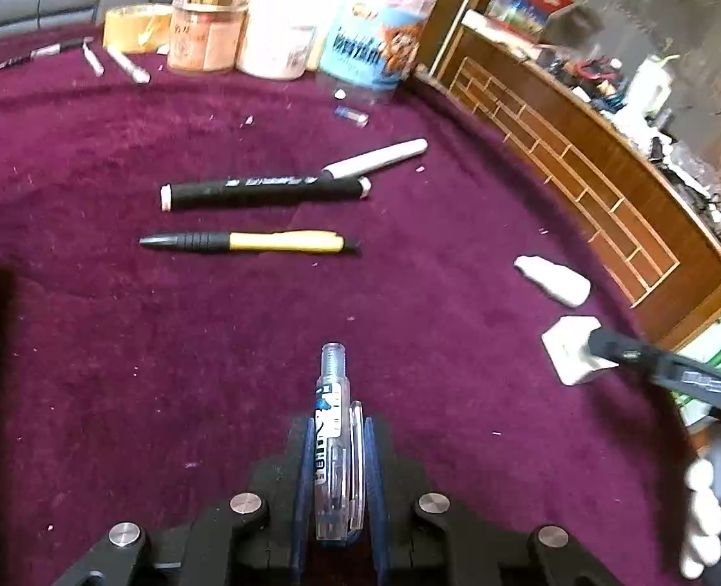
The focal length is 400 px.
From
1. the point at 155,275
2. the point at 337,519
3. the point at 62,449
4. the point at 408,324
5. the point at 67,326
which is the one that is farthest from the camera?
the point at 408,324

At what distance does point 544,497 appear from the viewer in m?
0.186

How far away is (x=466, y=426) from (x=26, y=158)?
1.164 feet

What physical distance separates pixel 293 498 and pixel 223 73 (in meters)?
0.438

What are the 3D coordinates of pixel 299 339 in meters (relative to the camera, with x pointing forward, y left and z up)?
(0.197, 0.030, -0.023)

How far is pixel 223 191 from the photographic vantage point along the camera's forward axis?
231 millimetres

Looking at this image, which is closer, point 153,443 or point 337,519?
point 337,519

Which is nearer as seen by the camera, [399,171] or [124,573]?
[124,573]

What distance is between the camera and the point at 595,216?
84.9cm

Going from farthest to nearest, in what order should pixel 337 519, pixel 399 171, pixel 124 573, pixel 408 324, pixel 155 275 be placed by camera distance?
pixel 399 171 → pixel 408 324 → pixel 155 275 → pixel 337 519 → pixel 124 573

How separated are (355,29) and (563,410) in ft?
1.318

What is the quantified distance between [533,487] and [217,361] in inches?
7.16

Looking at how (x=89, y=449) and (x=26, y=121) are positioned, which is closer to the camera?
(x=89, y=449)

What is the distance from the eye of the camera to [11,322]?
0.139 meters

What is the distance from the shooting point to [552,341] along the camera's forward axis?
0.851ft

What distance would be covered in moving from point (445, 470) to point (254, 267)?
0.489 ft

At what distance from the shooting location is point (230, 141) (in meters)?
0.290

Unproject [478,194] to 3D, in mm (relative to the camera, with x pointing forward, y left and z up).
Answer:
(373, -117, 99)

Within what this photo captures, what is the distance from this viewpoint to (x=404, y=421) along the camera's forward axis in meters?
0.187

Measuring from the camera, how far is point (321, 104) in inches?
15.16

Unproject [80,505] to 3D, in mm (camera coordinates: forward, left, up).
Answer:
(108, 108, -81)

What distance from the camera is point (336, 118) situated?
1.222 ft

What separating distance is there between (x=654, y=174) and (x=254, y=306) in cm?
92.2
